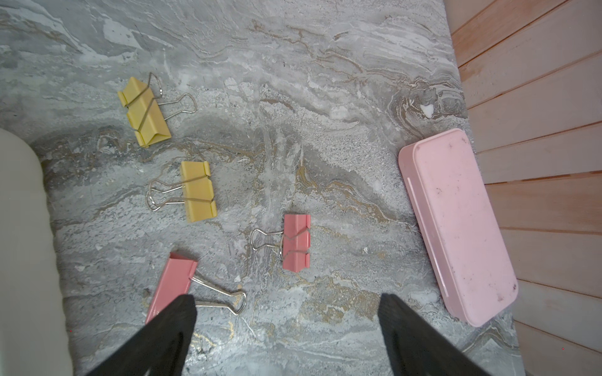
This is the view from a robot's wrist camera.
Would tapping the yellow binder clip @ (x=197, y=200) from the left move it closer to the middle of the image?
yes
If the gripper visits the yellow binder clip and then comes home, is the homeward part of the trip rightward as seen from the wrist camera?
yes
Would a gripper entering from the left border of the photo reach the pink case @ (x=475, y=276) sooner than one entering from the right border?
no
